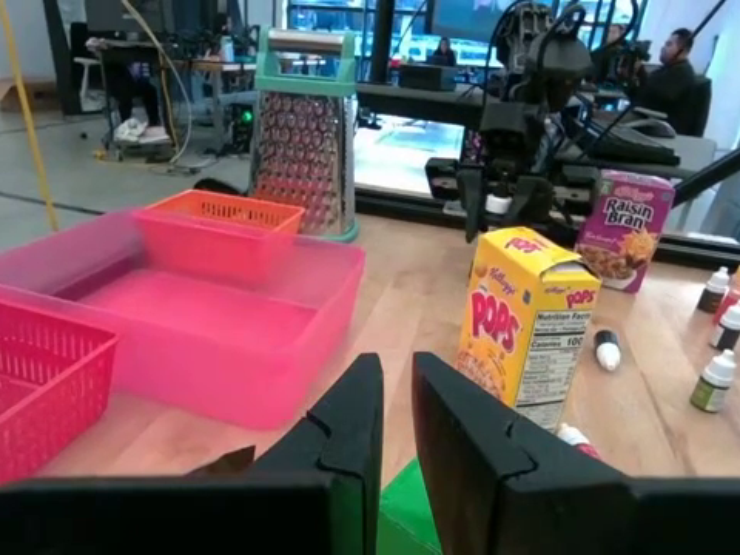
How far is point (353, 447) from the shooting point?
6.5 cm

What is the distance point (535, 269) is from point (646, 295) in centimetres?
36.1

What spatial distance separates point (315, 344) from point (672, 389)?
286 mm

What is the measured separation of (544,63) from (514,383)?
13.98 inches

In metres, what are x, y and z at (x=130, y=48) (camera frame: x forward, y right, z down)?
(3.768, -1.858, -1.772)

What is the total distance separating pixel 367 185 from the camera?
33.39 inches

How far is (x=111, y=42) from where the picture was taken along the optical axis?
373.2 cm

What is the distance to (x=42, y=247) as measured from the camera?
1.300 feet

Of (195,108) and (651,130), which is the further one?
(195,108)

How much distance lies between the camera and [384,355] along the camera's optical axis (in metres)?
0.405

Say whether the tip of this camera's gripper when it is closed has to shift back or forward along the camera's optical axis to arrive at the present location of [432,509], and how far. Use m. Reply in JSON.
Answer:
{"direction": "back", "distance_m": 0.021}

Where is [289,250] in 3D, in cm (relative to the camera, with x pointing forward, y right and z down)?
(46.6, -7.6, -2.5)

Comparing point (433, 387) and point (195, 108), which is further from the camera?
point (195, 108)

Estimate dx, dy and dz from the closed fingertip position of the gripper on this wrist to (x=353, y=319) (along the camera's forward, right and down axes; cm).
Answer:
(34.5, -2.0, 1.8)

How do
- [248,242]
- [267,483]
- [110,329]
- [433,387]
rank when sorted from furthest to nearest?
[248,242] → [110,329] → [433,387] → [267,483]

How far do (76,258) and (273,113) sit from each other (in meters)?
0.284

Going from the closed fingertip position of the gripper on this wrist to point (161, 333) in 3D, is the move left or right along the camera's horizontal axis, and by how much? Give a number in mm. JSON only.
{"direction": "left", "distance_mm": 130}

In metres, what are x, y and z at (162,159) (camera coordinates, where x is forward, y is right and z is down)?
(4.131, -1.754, -0.995)

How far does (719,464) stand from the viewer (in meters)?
0.324

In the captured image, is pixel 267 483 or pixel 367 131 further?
pixel 367 131

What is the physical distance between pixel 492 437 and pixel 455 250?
57.6cm

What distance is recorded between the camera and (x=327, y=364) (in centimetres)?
38.5

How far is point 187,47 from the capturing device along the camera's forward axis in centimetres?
376.7

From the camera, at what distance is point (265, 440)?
0.998ft

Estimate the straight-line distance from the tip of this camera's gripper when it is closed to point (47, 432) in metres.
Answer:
0.245

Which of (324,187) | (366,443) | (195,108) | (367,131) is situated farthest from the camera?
(195,108)

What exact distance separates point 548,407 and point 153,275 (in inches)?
15.34
